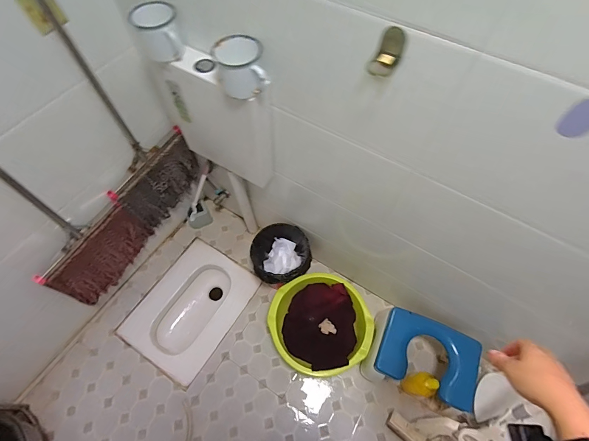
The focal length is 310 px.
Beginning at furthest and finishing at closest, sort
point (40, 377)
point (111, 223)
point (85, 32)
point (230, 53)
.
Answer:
1. point (40, 377)
2. point (111, 223)
3. point (85, 32)
4. point (230, 53)

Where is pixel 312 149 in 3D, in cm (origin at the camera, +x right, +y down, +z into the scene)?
(8.0, -31.1, 135.7)

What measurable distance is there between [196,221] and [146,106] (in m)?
0.688

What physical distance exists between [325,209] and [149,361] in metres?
1.038

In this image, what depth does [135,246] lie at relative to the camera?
1.360 metres

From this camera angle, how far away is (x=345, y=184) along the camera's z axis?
1427 mm

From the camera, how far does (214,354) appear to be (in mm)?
1374

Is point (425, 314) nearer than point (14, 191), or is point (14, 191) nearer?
point (14, 191)

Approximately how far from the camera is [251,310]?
56.90 inches

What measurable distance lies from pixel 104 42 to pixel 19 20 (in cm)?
18.8

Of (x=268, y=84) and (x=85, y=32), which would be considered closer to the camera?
(x=268, y=84)

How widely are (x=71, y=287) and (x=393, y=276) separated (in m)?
1.316

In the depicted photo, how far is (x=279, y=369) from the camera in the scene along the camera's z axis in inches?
52.30

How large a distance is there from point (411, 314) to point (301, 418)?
2.008ft

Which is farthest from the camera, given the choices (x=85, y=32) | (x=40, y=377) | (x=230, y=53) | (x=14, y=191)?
(x=40, y=377)

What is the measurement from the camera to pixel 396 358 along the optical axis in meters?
1.122

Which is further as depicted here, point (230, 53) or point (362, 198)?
point (362, 198)

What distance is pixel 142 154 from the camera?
117.5 centimetres

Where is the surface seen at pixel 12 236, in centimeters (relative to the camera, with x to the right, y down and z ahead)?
(-89.1, 5.0, 98.0)

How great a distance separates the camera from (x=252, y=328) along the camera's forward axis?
1409 mm

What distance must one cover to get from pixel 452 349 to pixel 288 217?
33.60 inches

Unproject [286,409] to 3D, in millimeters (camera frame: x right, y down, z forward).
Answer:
(-31, 772, 1264)

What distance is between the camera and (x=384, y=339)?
1.167m
